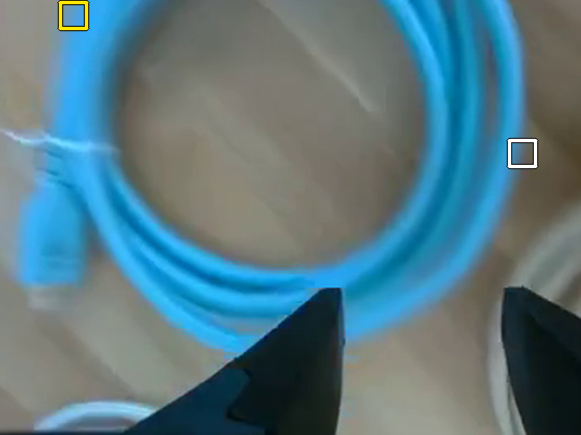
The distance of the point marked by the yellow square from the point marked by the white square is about 14.4 centimeters.
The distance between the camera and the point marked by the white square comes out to 14.9 centimeters.
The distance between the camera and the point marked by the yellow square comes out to 18.6 centimeters.
